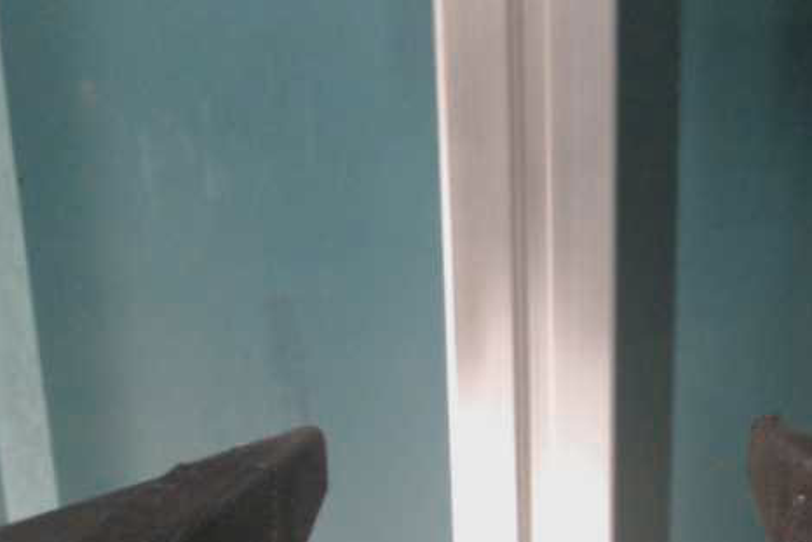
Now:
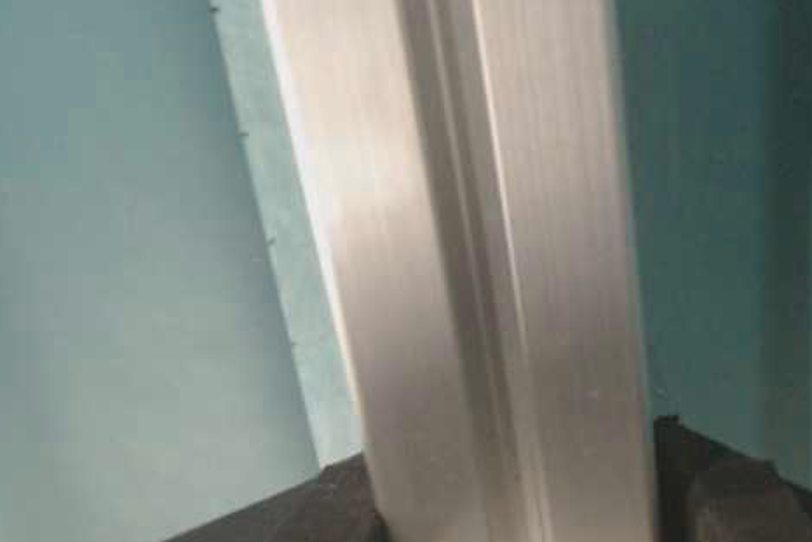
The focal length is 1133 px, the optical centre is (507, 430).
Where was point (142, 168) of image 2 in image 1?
out of view
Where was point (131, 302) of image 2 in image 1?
out of view
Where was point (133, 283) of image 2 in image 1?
out of view
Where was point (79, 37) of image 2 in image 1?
out of view
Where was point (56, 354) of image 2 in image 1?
out of view
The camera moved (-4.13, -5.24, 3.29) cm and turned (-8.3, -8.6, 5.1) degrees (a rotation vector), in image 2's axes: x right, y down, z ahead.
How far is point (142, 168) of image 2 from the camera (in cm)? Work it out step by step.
Match in image 1: out of view, so can't triangulate
Depth ~ 19.1 cm
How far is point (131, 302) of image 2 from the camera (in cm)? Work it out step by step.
Match in image 1: out of view, so can't triangulate
Depth ~ 20.2 cm
